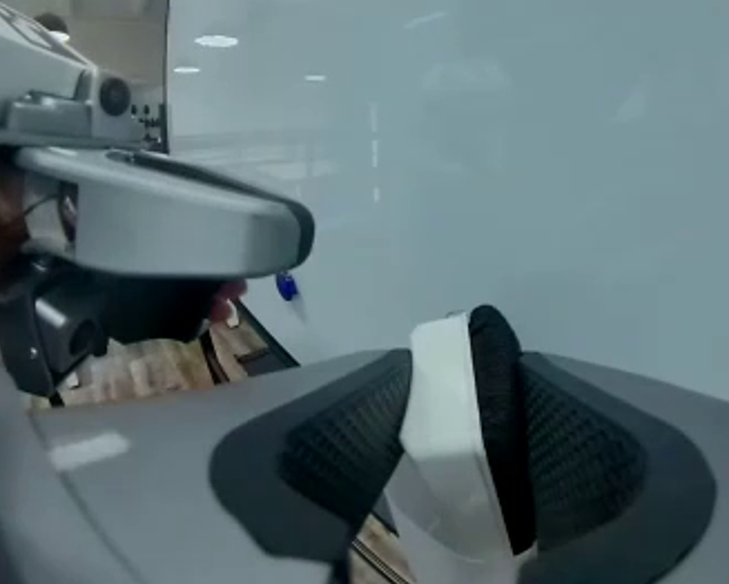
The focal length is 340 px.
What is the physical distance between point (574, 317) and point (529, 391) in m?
0.04

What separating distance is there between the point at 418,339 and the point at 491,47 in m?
0.11

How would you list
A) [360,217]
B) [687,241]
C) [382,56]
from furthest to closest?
[360,217]
[382,56]
[687,241]

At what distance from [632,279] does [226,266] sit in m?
0.14

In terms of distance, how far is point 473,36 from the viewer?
0.10 metres

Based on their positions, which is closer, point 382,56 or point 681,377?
point 681,377

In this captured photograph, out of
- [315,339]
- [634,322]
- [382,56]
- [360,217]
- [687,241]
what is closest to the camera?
[687,241]

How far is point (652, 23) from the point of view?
0.05 metres

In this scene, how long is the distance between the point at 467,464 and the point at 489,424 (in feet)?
0.05

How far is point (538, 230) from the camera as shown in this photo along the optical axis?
114 millimetres

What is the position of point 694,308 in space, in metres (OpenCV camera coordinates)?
(0.104, 0.013, 0.079)

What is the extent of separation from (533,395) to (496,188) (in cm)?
7.8

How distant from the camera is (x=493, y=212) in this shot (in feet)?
0.42

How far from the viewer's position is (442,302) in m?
0.17

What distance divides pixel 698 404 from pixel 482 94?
4.89 inches

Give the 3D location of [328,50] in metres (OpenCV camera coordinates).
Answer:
(-0.030, -0.146, 0.178)

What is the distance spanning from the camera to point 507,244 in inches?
5.04

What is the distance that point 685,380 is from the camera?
89mm

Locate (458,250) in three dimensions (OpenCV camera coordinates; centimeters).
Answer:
(4.2, -1.8, 15.1)

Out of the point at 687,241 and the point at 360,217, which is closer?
the point at 687,241

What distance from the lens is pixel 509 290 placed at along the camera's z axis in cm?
13.6

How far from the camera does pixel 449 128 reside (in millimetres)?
129

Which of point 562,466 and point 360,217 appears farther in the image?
point 360,217
